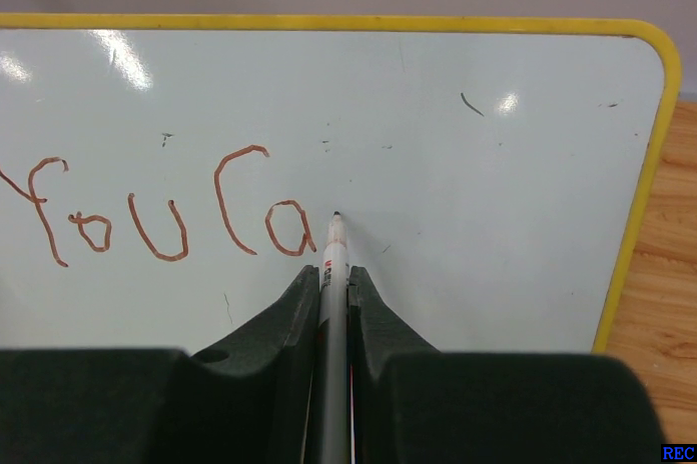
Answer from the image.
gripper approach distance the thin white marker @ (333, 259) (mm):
6
